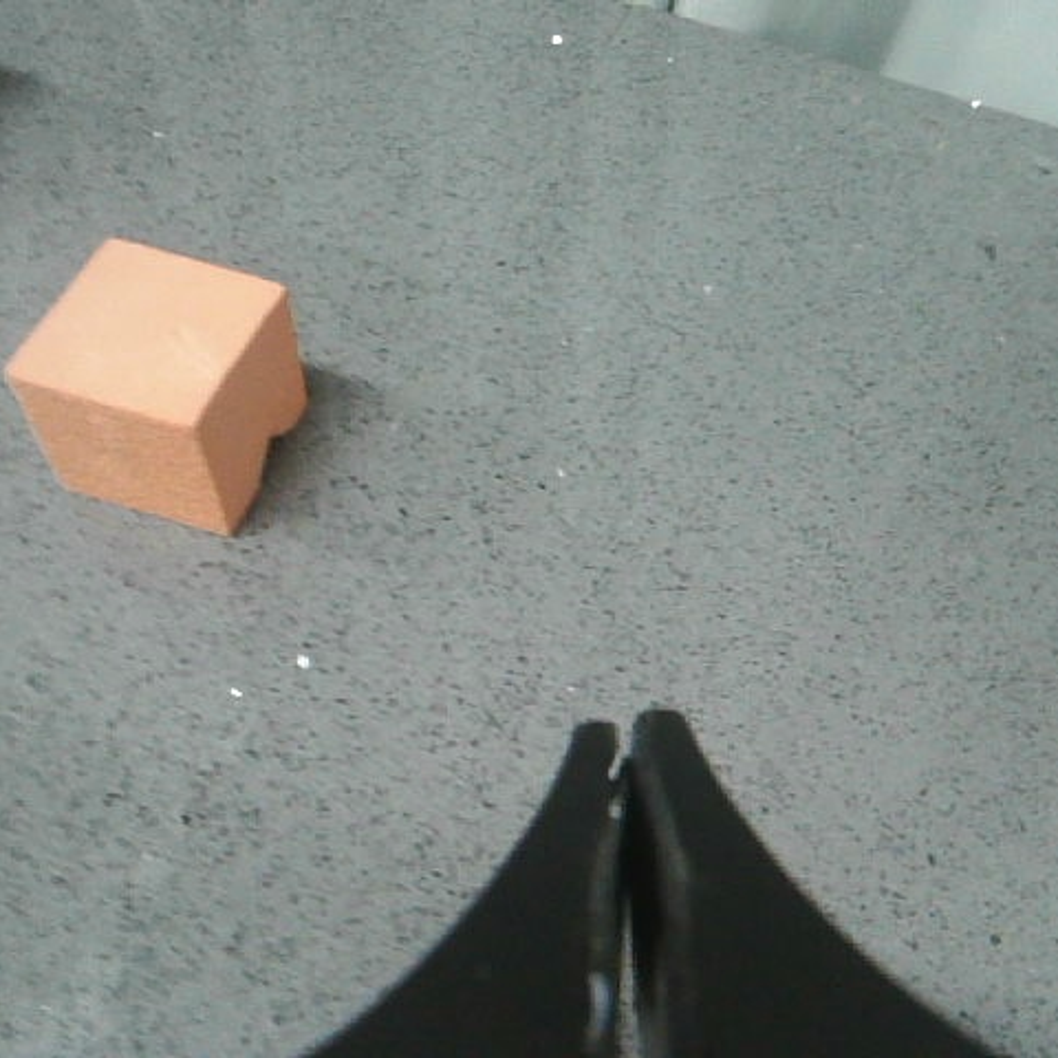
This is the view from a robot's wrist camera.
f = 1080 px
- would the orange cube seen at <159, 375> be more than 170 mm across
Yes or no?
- No
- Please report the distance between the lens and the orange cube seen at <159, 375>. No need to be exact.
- 32 cm
